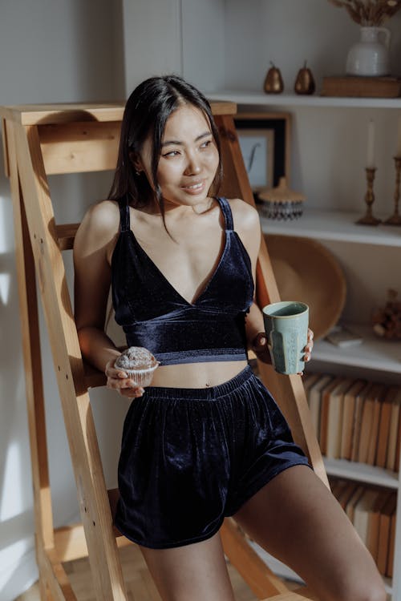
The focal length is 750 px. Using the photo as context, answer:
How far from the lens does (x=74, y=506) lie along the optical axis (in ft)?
8.18

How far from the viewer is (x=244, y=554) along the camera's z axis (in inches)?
76.2

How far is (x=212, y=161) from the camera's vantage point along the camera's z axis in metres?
1.48

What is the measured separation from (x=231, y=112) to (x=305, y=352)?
67cm

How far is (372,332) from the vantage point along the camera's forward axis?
2322 millimetres

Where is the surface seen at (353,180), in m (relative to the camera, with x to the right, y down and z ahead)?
(0.47, -0.37, 2.31)

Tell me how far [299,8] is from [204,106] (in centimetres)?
93

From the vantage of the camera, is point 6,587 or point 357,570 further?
point 6,587

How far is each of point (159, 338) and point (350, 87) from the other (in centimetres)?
95

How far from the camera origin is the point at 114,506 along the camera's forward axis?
1.52 metres

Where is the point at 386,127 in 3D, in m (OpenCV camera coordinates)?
(0.55, -0.51, 2.21)

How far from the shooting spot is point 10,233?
201cm

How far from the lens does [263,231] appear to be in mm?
2111

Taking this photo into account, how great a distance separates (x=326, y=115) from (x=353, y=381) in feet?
2.75

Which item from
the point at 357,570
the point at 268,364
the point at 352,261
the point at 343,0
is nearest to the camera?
the point at 357,570

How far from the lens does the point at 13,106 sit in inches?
64.6

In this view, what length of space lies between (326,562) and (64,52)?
148cm

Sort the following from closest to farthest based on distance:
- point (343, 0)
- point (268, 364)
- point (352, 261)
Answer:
point (268, 364), point (343, 0), point (352, 261)

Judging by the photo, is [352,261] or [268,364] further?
[352,261]

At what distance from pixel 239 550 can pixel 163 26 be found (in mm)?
1441

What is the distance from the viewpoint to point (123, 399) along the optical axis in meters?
2.53

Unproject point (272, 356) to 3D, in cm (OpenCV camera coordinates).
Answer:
(13, 10, 137)

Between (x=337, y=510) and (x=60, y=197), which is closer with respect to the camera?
(x=337, y=510)
